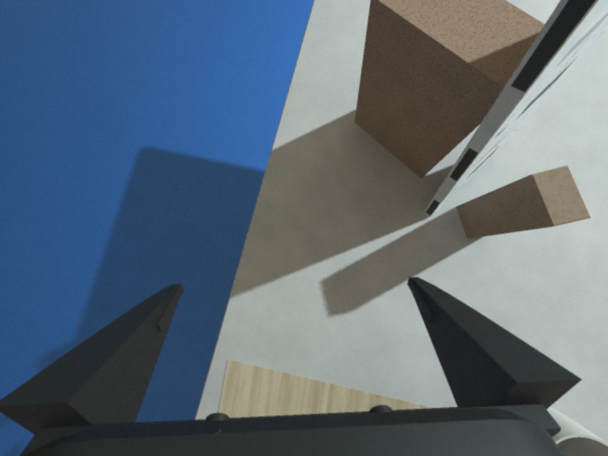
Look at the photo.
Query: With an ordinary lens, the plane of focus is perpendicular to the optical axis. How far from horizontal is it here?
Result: 11 degrees
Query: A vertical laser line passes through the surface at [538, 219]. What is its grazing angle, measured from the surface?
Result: 0 degrees
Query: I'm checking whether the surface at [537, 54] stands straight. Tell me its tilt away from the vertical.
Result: 0 degrees
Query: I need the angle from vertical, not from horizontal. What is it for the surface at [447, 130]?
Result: 0 degrees
